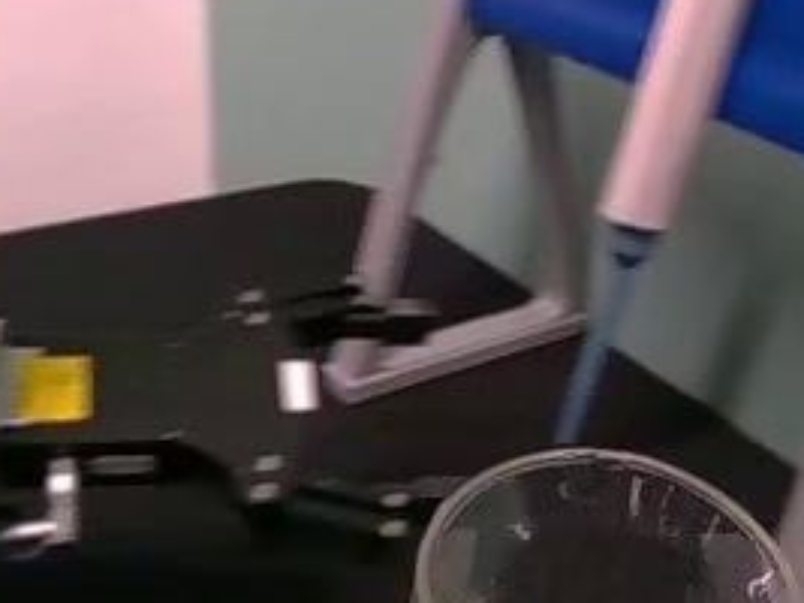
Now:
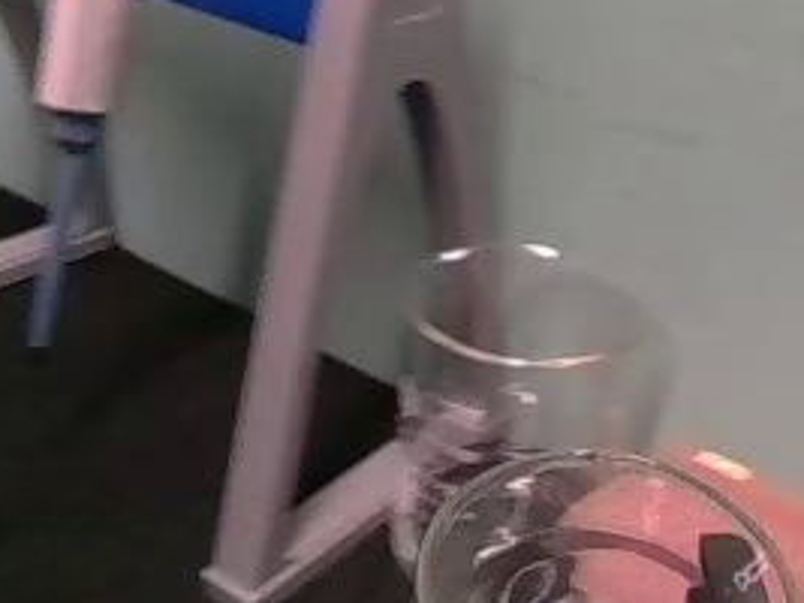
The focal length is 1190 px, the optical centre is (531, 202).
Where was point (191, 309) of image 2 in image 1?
[665, 407]
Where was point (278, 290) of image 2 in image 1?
out of view
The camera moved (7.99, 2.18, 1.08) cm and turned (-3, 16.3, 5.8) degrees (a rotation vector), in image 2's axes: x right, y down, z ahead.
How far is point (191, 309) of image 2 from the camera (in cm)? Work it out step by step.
Same point in image 1: (665, 407)
Lens distortion: small
Corrected for the turn = (665, 407) rotated by (3, -16.3, -5.8) degrees = (342, 347)
Parallax in x = 342 - 191 = 151 px
Pixels from centre = 342 - 531 = -189 px
Depth = (focal length * move right - pixels from centre * move ahead) / parallax = (1190 * 7.99 - (-189) * 1.08) / 151 = (9508.1 - (-204.12)) / 151 = 9712.22 / 151 = 64.3 cm
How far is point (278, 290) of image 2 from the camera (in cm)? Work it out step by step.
Same point in image 1: out of view, so can't triangulate
Estimated depth ≈ 41.2 cm
